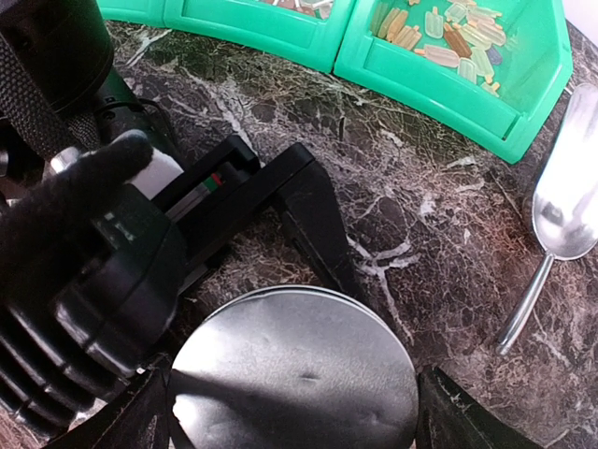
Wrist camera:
[request] Looking at the image, is the silver metal scoop at [565, 195] situated on the gripper's left or right?
[reply] right
[request] With 40mm more along my pointing direction, would I still be short of the silver metal scoop at [565, 195]?
[reply] yes
